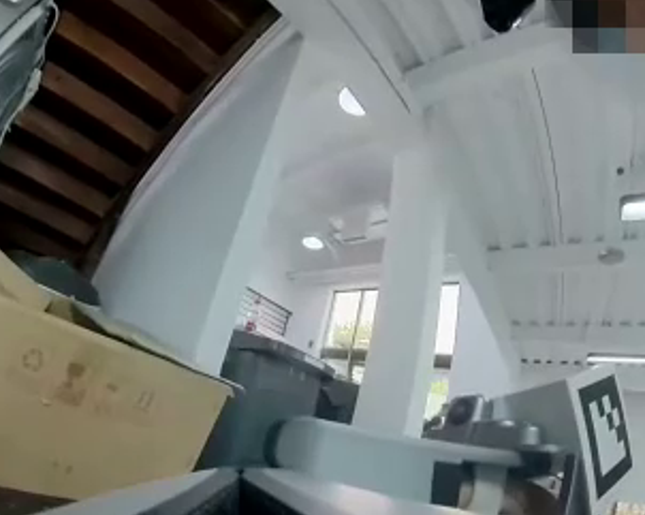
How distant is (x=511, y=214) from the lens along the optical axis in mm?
2653

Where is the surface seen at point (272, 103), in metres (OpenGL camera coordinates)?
(-0.180, 0.628, -1.273)

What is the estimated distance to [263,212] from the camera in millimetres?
1043

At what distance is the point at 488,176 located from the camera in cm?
236.9

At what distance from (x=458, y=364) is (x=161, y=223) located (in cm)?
520.2

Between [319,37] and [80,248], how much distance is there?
2027 mm

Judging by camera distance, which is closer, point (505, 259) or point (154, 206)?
point (154, 206)

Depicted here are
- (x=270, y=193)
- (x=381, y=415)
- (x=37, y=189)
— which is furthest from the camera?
(x=37, y=189)

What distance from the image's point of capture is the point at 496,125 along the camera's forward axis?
199.4 centimetres

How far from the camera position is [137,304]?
46.42 inches

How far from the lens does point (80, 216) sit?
70.79 inches

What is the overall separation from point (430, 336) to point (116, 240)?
2.10m

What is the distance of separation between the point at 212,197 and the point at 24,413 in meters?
1.01

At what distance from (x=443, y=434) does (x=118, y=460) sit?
49.2 centimetres

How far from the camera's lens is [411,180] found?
1871mm

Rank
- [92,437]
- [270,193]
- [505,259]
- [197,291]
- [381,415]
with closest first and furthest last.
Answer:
1. [92,437]
2. [197,291]
3. [270,193]
4. [381,415]
5. [505,259]

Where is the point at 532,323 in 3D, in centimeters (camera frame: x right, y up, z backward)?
(291.2, -79.7, -420.9)

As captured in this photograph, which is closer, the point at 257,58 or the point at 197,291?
the point at 197,291

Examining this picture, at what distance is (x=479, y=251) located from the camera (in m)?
2.94

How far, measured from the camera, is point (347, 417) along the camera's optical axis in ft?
5.14

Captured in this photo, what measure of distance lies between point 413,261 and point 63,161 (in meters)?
2.09

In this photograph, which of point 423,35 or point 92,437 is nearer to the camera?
point 92,437

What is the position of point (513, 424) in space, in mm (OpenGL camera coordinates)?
(99, -77, -143)
